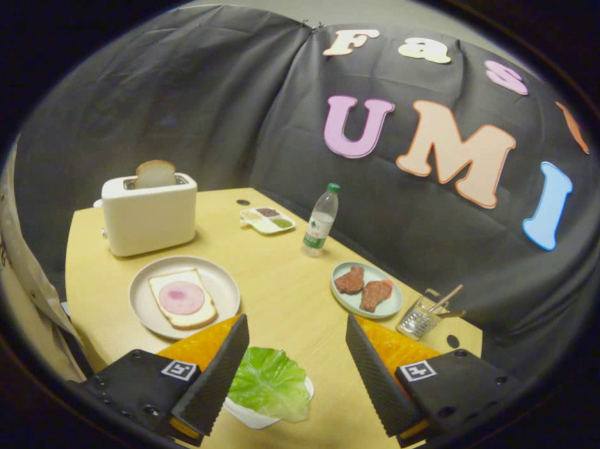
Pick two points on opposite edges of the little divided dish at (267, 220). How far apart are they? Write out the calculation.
Physical size ≈ 18.3 cm
Opposite edges: (240, 220), (292, 220)
Apparent size = 292 - 240 = 52 px
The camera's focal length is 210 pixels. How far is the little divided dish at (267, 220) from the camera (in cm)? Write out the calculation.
Distance = focal length × physical size / apparent size = 210 × 18.3 / 52 = 73.9 cm
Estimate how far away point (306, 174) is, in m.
0.859
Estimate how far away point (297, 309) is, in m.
0.425
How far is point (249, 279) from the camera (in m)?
0.463
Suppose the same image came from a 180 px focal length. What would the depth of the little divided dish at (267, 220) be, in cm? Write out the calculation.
Distance = focal length × physical size / apparent size = 180 × 18.3 / 52 = 63.3 cm
